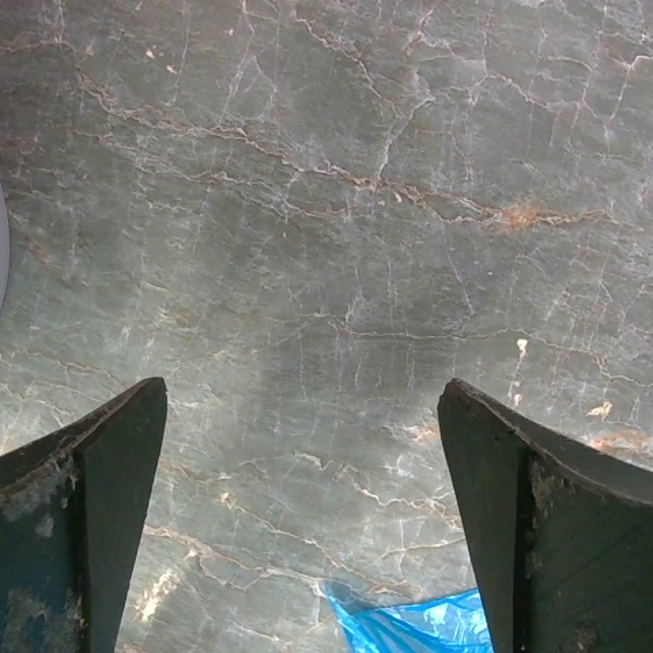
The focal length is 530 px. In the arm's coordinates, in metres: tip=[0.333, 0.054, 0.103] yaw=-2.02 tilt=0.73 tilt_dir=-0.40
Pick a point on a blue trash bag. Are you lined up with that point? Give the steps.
Blue trash bag: at (448, 625)
Where the gripper would land, going straight down: (311, 336)
Gap right in the picture ≈ 0.067 m
Gap up in the picture ≈ -0.145 m
Picture right, in the arm's axes = (cos(yaw), sin(yaw)) = (cos(-2.02), sin(-2.02)) = (-0.434, -0.901)
Picture up, in the arm's axes = (-sin(yaw), cos(yaw)) = (0.901, -0.434)
Move = gap right × picture right + gap up × picture up = 0.067 × (-0.434, -0.901) + (-0.145) × (0.901, -0.434) = (-0.160, 0.003) m
Target = tip + move = (0.333, 0.054) + (-0.160, 0.003) = (0.173, 0.057) m
Length of the move = √((-0.160)² + 0.003²) = 0.160 m
Lined up (within 0.02 m)? 0.160 ≥ 0.02, so no
